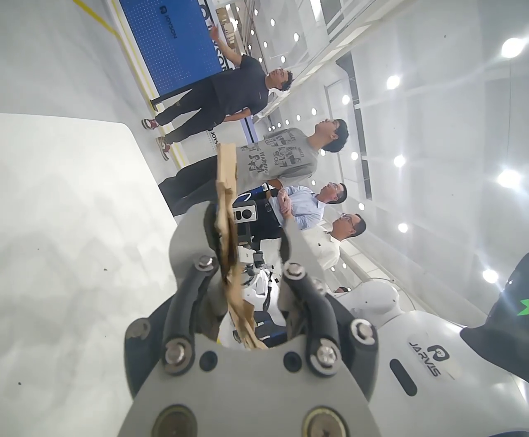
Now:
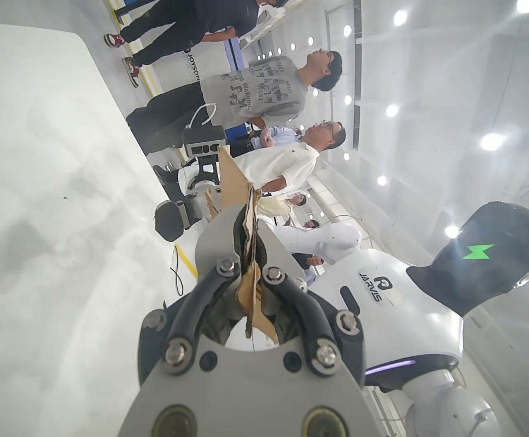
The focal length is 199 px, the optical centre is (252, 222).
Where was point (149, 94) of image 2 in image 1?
[178, 166]
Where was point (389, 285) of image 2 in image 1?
[445, 355]
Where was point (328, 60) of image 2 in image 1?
[334, 127]
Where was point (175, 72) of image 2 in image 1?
[199, 146]
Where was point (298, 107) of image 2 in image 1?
[311, 168]
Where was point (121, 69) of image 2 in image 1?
[154, 146]
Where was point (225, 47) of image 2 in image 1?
[242, 124]
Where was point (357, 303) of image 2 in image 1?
[412, 380]
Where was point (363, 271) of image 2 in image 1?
[412, 339]
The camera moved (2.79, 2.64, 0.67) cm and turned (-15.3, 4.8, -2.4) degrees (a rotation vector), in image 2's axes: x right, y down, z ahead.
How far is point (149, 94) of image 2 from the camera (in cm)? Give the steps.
In image 1: (178, 166)
Lens distortion: small
Without the rotation = (178, 166) rotated by (15.3, -4.8, 2.4) degrees = (151, 94)
Disparity in x = 151 - 149 = 2 px, too small to triangulate
Estimated depth ≈ 227.6 cm
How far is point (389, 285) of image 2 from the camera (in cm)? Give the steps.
In image 1: (445, 355)
Lens distortion: too large to triangulate
Estimated depth ≈ 40.0 cm
